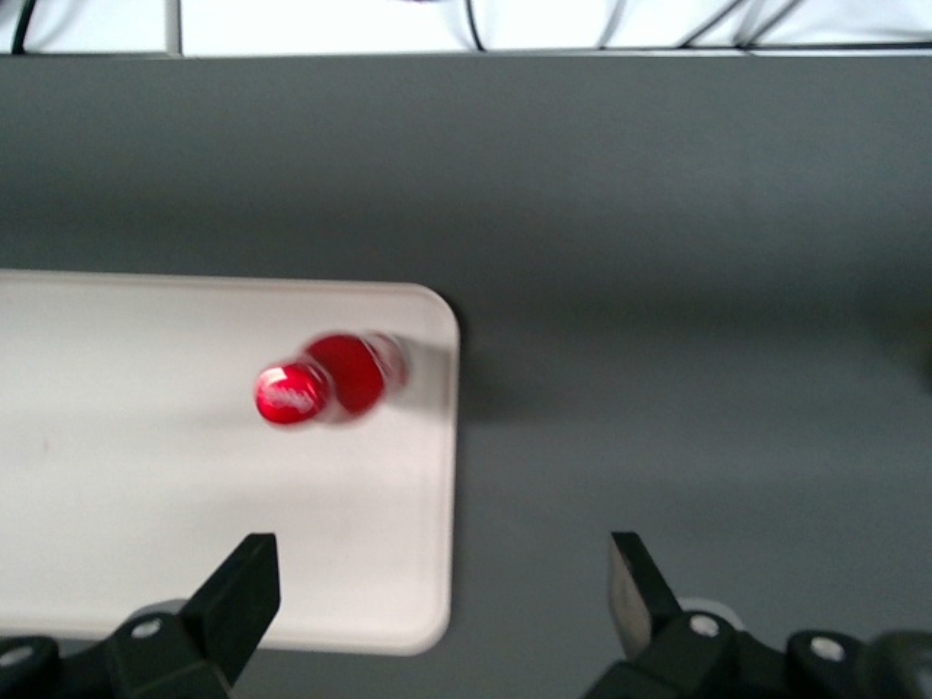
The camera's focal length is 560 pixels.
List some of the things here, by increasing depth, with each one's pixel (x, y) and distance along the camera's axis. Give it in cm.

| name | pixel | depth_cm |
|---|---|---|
| red plastic bottle | [335, 377] | 25.8 |
| white tray | [136, 455] | 41.3 |

